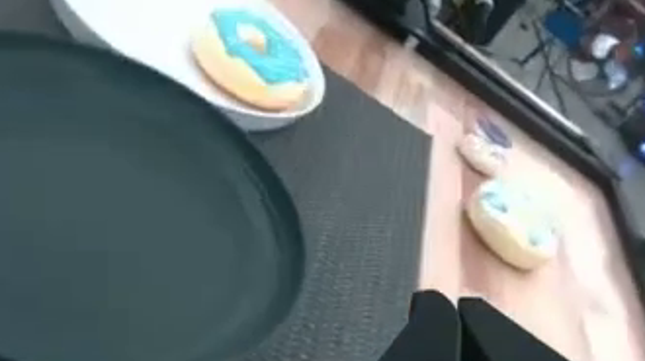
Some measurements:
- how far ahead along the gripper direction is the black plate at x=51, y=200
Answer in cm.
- Approximately 16.0 centimeters.
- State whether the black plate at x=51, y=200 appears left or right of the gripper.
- Left.
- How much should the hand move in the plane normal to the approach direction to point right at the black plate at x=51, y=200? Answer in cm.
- 15.8 centimeters to the left, 3.5 centimeters down.
